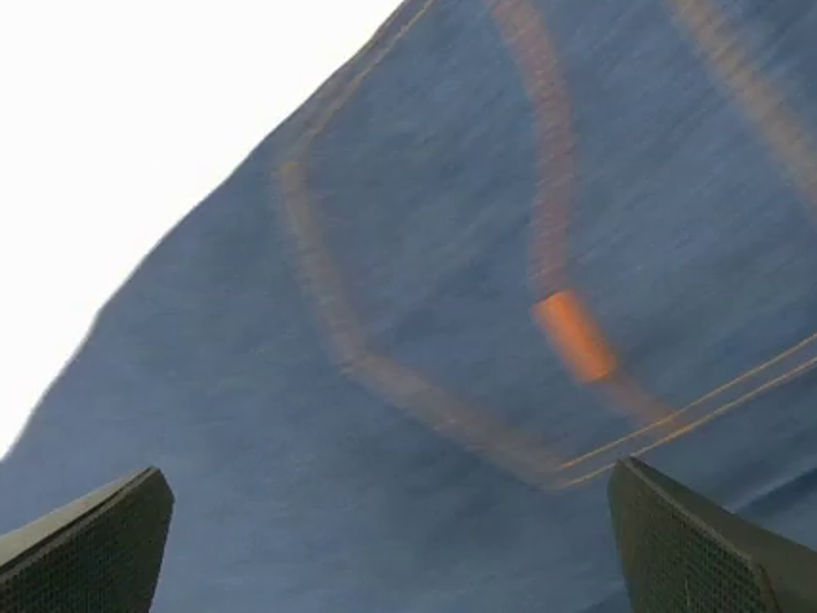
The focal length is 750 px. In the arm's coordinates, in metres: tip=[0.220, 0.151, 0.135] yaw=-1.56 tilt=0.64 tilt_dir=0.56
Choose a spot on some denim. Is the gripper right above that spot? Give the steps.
Denim: at (657, 190)
Going straight down, the gripper lands at: (524, 330)
Offset right in the image ≈ 0.039 m
Offset up in the image ≈ 0.047 m
Image right, in the arm's axes = (cos(yaw), sin(yaw)) = (cos(-1.56), sin(-1.56)) = (0.011, -1.000)
Image up, in the arm's axes = (-sin(yaw), cos(yaw)) = (1.000, 0.011)
Move = offset right × image right + offset up × image up = 0.039 × (0.011, -1.000) + 0.047 × (1.000, 0.011) = (0.047, -0.038) m
Goal = tip + move = (0.220, 0.151) + (0.047, -0.038) = (0.267, 0.113) m
Length of the move = √(0.047² + (-0.038)²) = 0.060 m
Lined up (within 0.02 m)? 0.060 ≥ 0.02, so no
